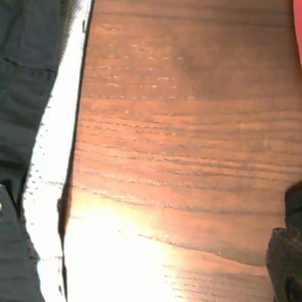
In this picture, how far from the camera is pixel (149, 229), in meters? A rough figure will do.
It's 0.25 m away.
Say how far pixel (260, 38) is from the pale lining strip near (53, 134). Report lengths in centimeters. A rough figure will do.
My estimate is 18 cm.
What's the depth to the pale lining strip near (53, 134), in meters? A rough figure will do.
0.25 m.
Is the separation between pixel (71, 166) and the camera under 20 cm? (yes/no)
No
